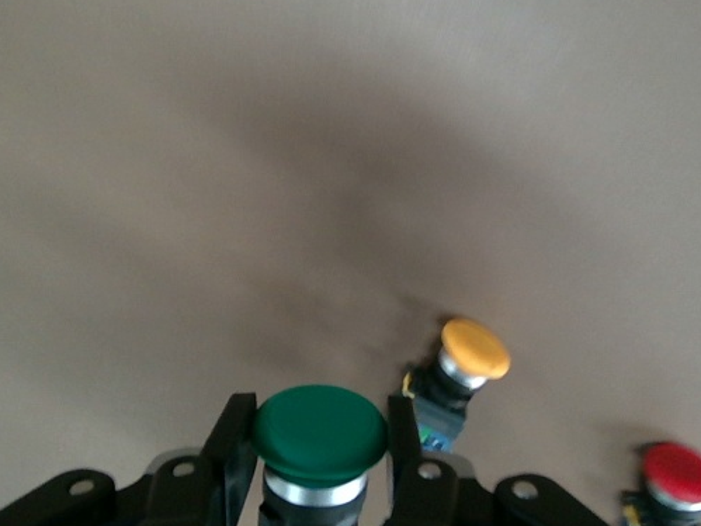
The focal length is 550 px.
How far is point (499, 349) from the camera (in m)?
0.291
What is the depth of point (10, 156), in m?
0.295
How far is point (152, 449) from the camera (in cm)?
35.0
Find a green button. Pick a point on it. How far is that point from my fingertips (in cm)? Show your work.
Where the fingertips would meet: pixel (324, 429), depth ≈ 16.4 cm
Green button: pixel (320, 436), depth ≈ 14.6 cm
Forward = object depth - fingertip depth = 14.6 - 16.4 = -1.8 cm
Right of the fingertips ≈ 0.0 cm
Down from the fingertips ≈ -0.4 cm
Distance = √(forward² + right² + down²) = √((-1.8)² + 0.0² + (-0.4)²) = 1.8 cm
